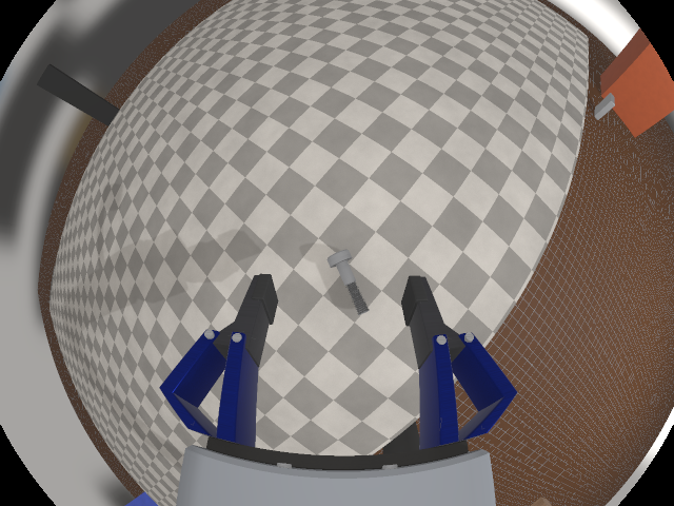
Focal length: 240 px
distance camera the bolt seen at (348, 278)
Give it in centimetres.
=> 21.4 centimeters
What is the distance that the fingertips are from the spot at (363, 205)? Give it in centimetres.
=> 12.6 centimeters
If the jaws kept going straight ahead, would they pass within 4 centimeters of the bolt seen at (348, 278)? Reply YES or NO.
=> NO
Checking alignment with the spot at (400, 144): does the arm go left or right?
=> right
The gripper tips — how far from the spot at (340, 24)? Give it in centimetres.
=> 44.9 centimeters
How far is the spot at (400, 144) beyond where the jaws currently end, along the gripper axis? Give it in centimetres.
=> 17.0 centimeters
